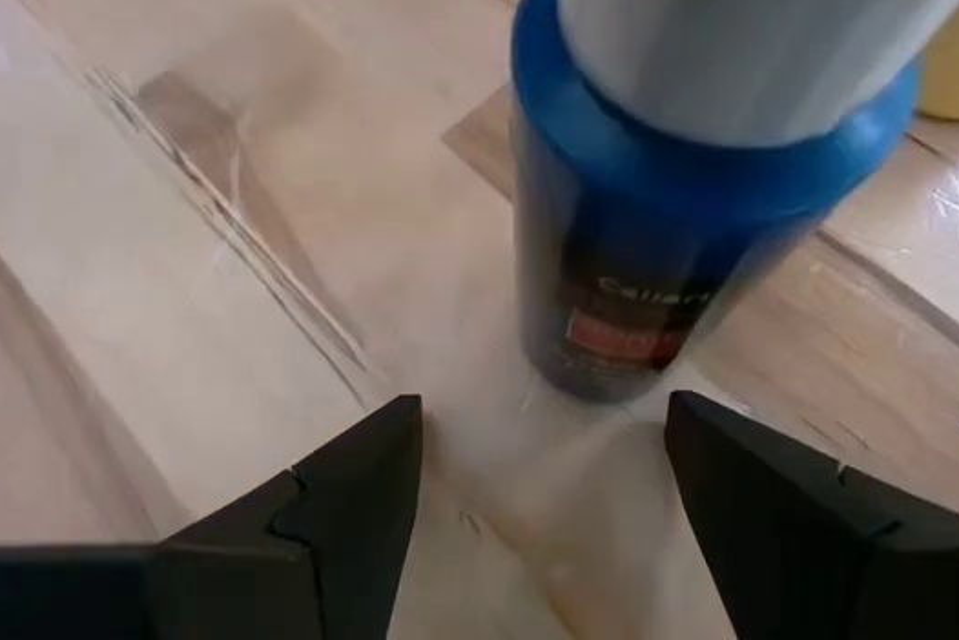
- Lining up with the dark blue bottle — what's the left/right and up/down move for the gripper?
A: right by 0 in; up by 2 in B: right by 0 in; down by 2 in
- A
